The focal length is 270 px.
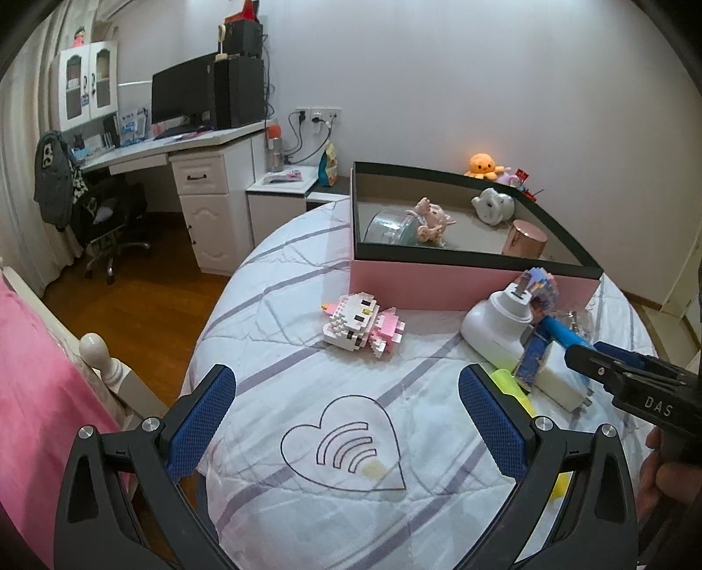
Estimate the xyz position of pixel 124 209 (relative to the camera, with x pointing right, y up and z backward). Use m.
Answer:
(-1.333, 0.478, -1.185)

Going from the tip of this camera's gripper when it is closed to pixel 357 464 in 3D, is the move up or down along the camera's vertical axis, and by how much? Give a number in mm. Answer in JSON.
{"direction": "down", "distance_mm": 60}

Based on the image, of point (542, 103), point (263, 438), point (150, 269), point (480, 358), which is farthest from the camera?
point (150, 269)

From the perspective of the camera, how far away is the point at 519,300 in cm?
15.9

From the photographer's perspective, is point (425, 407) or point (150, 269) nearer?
point (425, 407)

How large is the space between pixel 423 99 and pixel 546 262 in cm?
128.8

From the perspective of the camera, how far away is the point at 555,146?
1.002 m

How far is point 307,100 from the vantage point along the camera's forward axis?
1167 mm

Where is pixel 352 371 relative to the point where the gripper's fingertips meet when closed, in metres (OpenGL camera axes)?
(0.006, -0.019, -0.040)

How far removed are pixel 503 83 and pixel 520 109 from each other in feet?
0.559

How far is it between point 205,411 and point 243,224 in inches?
49.93

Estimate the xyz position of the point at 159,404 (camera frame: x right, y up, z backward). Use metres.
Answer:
(-0.445, -0.280, -0.497)

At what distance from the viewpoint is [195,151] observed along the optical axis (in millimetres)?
901

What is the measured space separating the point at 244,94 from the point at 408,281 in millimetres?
1289

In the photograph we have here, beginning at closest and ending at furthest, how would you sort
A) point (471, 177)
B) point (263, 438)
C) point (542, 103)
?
point (263, 438) < point (471, 177) < point (542, 103)

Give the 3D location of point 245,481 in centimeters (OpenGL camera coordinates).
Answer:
(-5.4, -10.5, -11.2)

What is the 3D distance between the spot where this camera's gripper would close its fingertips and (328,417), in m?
0.043

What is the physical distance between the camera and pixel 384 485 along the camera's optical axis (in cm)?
11.3

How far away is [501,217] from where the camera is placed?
347 mm

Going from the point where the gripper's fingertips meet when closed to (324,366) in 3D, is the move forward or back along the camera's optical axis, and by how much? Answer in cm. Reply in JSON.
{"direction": "forward", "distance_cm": 4.1}

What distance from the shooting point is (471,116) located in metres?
1.061

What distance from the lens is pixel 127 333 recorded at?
987mm

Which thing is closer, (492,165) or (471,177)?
(471,177)

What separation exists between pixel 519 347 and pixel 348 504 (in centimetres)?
14.8

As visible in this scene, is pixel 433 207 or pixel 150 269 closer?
pixel 433 207

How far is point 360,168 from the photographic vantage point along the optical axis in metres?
0.363

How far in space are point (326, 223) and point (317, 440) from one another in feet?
0.828
